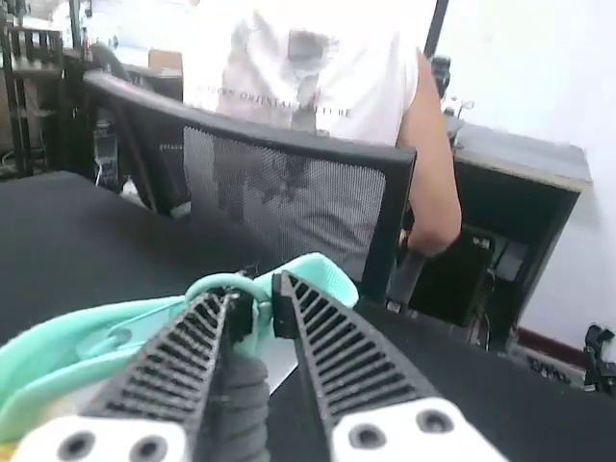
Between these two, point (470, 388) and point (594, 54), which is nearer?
point (470, 388)

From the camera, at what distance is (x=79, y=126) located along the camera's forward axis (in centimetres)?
248.7

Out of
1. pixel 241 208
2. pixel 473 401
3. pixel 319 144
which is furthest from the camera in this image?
pixel 241 208

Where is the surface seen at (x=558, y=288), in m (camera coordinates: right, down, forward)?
(1.082, 0.267, 1.852)

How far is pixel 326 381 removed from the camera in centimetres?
9.0

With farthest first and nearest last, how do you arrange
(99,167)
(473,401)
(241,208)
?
(99,167) > (241,208) > (473,401)

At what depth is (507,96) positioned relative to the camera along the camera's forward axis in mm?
1831

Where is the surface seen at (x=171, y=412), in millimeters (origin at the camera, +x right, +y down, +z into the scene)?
(-24, 34, 79)

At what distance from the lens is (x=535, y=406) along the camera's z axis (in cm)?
40.0

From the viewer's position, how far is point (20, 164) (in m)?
2.433

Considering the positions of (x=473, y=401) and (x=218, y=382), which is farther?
(x=473, y=401)

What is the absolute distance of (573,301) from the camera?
1.822m

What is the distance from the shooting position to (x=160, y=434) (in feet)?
0.236

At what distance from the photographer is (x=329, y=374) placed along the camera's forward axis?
9.1cm

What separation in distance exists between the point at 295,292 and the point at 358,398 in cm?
4.3

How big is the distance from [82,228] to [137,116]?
0.631ft

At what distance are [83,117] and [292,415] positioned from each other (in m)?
2.567

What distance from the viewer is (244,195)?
2.272 ft

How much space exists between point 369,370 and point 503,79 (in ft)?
6.621

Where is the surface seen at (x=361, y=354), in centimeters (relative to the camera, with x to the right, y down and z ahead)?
(1.3, 2.9, 9.6)

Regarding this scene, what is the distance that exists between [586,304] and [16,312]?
1999 mm

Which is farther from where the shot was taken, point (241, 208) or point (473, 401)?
point (241, 208)

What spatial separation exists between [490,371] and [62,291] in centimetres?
44.4
